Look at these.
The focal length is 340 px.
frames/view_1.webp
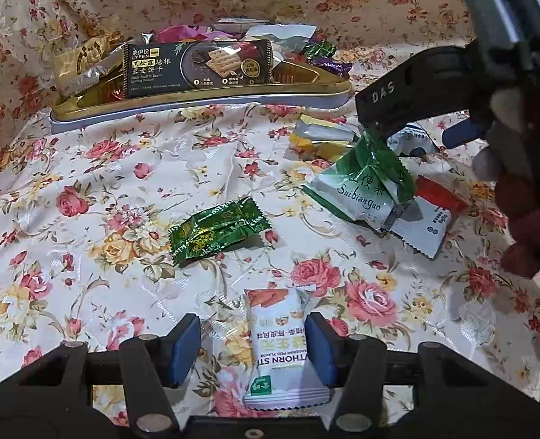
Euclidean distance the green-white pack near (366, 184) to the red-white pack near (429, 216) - 50 mm.
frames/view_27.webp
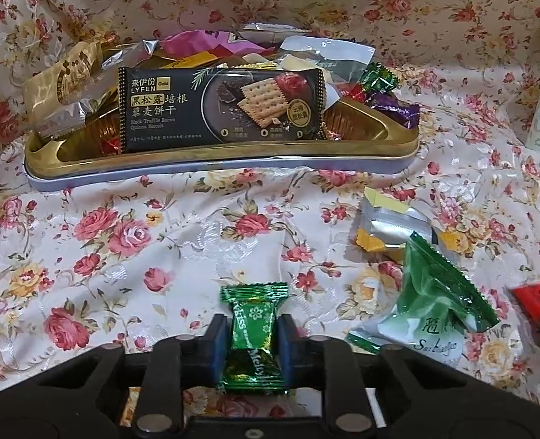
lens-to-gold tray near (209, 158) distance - 203 mm.
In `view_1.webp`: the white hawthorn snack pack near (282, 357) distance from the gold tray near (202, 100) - 222 mm.
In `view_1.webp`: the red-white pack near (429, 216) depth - 206 mm.
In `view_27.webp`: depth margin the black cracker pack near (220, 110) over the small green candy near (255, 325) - 61 mm.
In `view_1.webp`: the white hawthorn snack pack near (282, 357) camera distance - 143 mm.
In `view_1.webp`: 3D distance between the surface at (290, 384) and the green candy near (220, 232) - 89 mm.
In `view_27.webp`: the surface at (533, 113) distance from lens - 347 mm.
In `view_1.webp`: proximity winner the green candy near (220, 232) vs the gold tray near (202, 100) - The green candy.
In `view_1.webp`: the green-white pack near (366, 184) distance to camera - 201 mm.
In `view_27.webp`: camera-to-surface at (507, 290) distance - 187 mm.
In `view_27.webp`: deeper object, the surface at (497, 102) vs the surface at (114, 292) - The surface at (497, 102).
